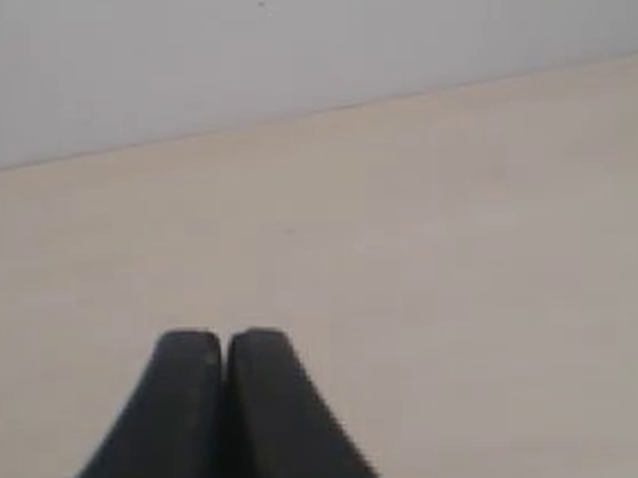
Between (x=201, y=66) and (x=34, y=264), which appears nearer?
(x=34, y=264)

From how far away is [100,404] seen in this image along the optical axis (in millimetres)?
484

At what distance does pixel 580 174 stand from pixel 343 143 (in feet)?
0.461

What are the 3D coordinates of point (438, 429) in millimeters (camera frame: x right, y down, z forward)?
(45, 73, 450)

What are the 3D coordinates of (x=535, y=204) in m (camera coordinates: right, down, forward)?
(0.110, -0.019, 0.586)

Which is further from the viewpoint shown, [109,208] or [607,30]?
[607,30]

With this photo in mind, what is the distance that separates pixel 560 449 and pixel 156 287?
0.214 meters

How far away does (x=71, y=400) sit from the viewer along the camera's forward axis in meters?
0.487

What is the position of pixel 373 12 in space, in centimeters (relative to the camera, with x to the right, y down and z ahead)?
(3.4, -13.8, 67.5)

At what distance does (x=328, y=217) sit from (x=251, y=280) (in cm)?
6.7

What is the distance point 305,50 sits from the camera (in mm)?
682

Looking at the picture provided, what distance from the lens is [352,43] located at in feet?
2.246

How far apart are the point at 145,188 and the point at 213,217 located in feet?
0.199

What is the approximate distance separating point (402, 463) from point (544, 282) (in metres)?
0.131

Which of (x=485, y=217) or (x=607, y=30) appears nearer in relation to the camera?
(x=485, y=217)

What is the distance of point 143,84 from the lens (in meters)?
0.677

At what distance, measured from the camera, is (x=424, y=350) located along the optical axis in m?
0.493

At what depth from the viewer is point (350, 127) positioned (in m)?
0.687

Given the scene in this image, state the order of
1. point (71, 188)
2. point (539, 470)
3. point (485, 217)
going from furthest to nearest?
point (71, 188)
point (485, 217)
point (539, 470)

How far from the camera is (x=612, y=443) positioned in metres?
0.435

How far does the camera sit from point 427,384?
47.4 cm

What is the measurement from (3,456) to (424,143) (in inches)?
12.23

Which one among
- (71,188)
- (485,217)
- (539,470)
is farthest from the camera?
(71,188)
